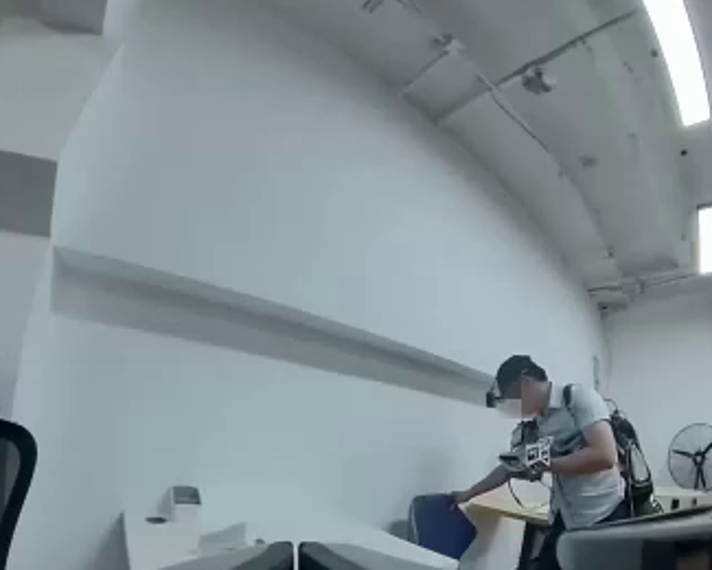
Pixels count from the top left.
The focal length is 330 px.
Prompt: Between the spot at pixel (169,143) and the spot at pixel (454,542), what's closest to the camera?
Response: the spot at pixel (169,143)

Prompt: Between the spot at pixel (358,119) and the spot at pixel (290,90), what's closest to the camera?
Response: the spot at pixel (290,90)

Prompt: Between the spot at pixel (309,104) and the spot at pixel (23,321), what's closest to the camera?
Response: the spot at pixel (23,321)

